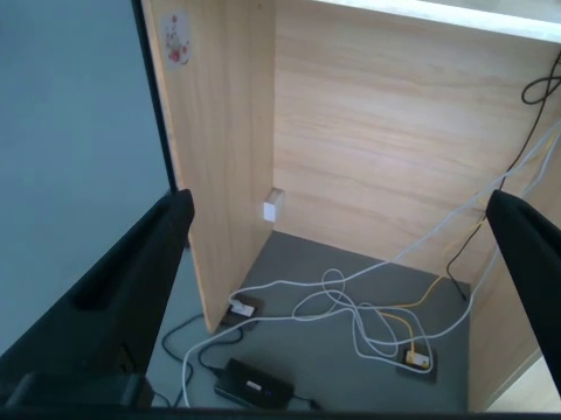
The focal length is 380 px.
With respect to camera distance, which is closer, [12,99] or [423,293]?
[423,293]

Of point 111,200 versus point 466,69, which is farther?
point 111,200

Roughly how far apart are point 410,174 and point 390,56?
0.335 meters

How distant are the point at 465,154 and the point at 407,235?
33.8cm

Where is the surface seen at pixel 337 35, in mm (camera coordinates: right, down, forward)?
(136, -416, 926)

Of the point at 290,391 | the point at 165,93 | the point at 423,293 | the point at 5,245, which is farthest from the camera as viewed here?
the point at 5,245

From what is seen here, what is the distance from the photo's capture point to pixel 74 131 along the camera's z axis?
183.7cm

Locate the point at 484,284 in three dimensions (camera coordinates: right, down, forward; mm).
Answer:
(600, 219, 1102)

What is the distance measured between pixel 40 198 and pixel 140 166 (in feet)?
1.242

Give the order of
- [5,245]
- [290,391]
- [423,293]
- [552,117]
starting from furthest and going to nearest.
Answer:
[5,245], [423,293], [290,391], [552,117]

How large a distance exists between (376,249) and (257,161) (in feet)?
1.716

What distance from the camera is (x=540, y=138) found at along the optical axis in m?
0.890

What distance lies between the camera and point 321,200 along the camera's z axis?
1.263 metres

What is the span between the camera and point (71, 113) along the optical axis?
192.8 cm

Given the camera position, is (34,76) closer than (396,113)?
No

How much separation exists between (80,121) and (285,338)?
1.423 metres

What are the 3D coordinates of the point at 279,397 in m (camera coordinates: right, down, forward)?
(-0.001, 0.469, 0.976)

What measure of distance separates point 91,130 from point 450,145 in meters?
1.554

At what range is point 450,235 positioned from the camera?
1158mm

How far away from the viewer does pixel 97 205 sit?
1542mm

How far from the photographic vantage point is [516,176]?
96.2 cm

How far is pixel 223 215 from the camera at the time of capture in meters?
0.984

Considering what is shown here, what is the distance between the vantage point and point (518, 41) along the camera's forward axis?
0.801 metres
